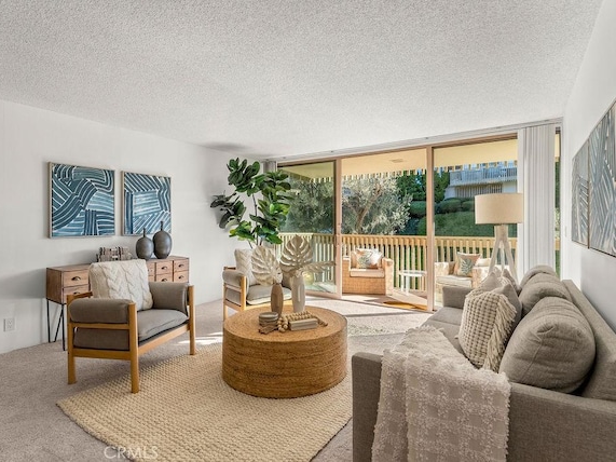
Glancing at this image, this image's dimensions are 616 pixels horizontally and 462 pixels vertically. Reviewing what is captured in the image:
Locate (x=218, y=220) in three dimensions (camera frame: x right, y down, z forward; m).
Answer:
(-1.41, -0.16, 5.72)

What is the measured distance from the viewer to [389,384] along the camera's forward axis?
141cm

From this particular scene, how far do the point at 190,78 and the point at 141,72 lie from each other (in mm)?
350

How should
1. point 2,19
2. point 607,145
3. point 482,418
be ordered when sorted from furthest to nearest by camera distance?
1. point 2,19
2. point 607,145
3. point 482,418

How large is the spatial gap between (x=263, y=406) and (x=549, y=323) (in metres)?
1.76

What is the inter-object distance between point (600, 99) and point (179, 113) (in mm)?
3509

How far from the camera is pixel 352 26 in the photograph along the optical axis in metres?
2.13

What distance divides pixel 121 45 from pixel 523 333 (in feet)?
9.12

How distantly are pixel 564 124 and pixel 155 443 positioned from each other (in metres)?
4.37

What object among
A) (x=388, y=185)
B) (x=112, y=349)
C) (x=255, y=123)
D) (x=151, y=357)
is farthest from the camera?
(x=388, y=185)

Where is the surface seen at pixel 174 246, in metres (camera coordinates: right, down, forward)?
(-1.84, 0.21, 5.02)

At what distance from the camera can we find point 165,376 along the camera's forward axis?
111 inches

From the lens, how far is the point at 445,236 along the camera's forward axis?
5008 millimetres

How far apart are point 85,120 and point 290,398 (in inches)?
145

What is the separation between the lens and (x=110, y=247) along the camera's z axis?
169 inches

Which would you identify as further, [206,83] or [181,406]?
[206,83]

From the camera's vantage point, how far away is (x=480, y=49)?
2387 mm

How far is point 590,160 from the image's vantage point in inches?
78.7

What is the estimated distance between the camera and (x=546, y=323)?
4.24 ft

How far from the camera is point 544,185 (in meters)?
4.06

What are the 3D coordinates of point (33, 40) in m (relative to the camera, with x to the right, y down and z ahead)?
(-1.72, -1.20, 2.30)

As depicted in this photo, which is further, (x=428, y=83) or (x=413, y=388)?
(x=428, y=83)

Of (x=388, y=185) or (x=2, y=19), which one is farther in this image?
(x=388, y=185)
